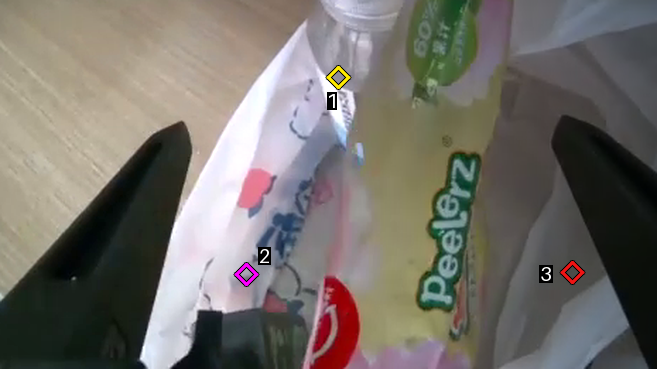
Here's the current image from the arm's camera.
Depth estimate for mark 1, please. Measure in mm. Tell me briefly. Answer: The distance from the camera to mark 1 is 179 millimeters.
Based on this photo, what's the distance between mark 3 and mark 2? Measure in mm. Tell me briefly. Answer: Measured point to point, mark 3 and mark 2 are 210 millimeters apart.
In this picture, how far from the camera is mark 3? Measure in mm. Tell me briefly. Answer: The distance between the lens and mark 3 is 289 millimeters.
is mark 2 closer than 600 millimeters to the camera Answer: yes
